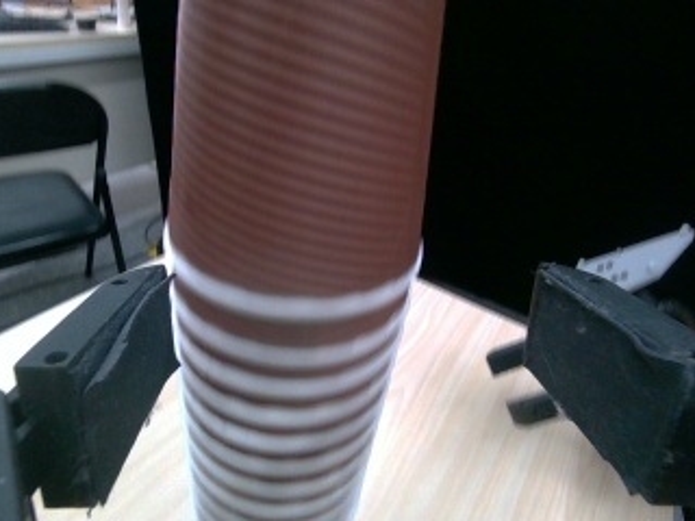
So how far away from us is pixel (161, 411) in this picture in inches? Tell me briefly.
Somewhere near 16.4 inches.
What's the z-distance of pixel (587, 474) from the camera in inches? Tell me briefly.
17.3 inches.
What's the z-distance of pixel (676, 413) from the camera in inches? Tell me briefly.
About 2.7 inches.
